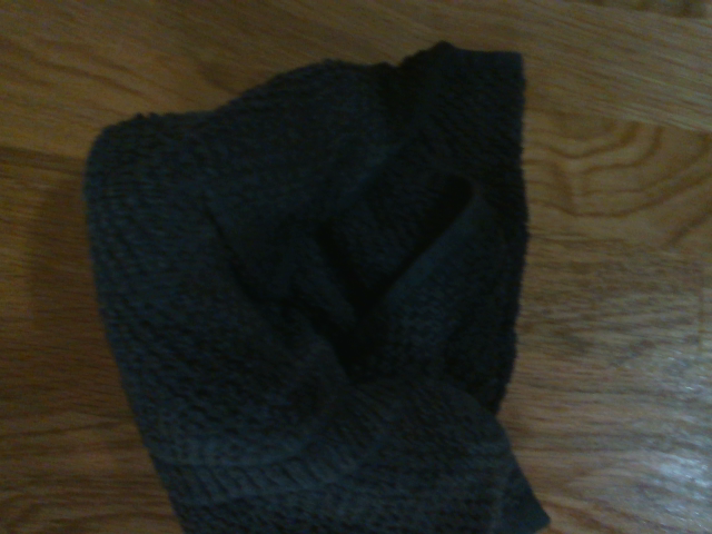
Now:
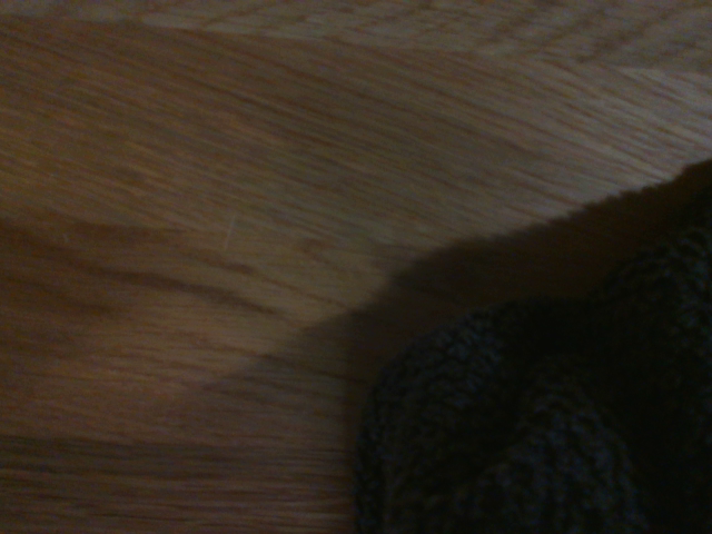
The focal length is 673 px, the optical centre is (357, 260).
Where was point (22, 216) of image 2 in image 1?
[15, 31]
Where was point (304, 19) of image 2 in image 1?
out of view
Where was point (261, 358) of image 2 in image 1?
[131, 116]
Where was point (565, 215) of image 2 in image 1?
[320, 54]
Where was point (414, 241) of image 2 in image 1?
[229, 61]
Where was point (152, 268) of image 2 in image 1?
[79, 63]
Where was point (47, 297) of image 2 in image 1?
[20, 73]
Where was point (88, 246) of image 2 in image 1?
[46, 49]
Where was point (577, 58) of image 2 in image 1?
out of view
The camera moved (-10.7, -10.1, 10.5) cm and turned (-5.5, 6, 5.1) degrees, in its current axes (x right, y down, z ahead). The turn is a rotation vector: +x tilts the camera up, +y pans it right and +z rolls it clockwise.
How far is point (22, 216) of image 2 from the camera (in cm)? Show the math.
Same point in image 1: (15, 31)
Lens distortion: small
With the camera's turn undone = (15, 31) rotated by (5.5, -6, -5.1) degrees = (-119, -23)
Parallax in y = -23 - 216 = -239 px
Pixels from centre = -23 - 260 = -283 px
Depth = (focal length * move down - pixels from centre * move ahead) / parallax = (673 * (-10.1) - (-283) * 10.5) / (-239) = (-6797.3 - (-2971.5)) / (-239) = -3825.8 / (-239) = 16.0 cm
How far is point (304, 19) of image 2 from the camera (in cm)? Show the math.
Same point in image 1: out of view, so can't triangulate
Depth ~ 17.1 cm
